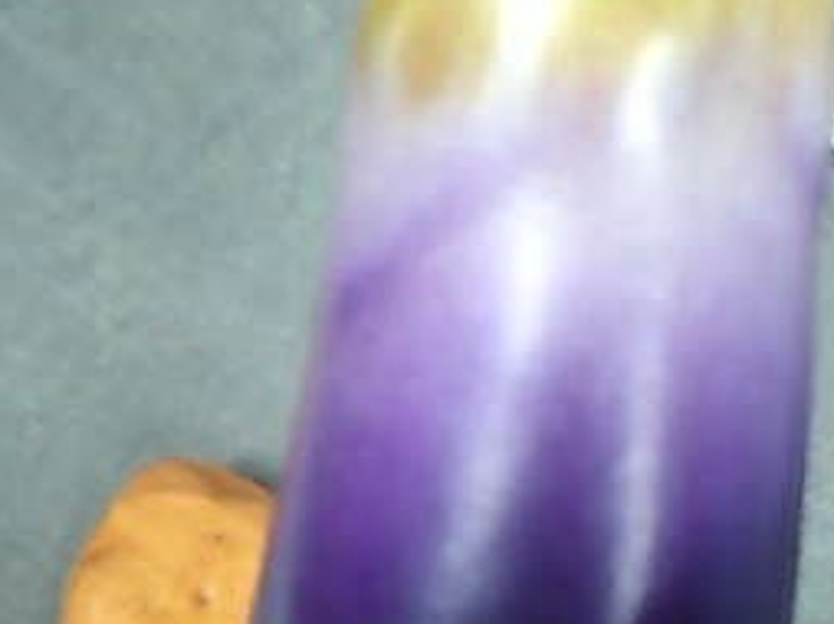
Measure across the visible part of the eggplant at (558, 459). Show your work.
Real size ≈ 3.8 cm
Edges: (293, 447), (801, 470)
Size in pixels = √((801 − 293)² + (470 − 447)²) = 509 px
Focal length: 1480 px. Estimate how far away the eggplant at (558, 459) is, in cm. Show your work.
Depth = focal length × real size / size in pixels = 1480 × 3.8 / 509 = 11.0 cm
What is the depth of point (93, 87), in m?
0.43
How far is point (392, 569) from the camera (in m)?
0.10
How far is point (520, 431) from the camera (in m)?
0.10
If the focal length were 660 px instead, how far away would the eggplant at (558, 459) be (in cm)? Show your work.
Depth = focal length × real size / size in pixels = 660 × 3.8 / 509 = 4.9 cm
